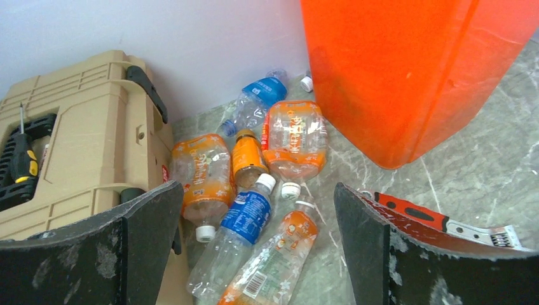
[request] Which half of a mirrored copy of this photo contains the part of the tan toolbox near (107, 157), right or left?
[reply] Right.
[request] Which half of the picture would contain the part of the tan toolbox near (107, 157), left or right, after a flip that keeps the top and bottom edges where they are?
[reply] Right.
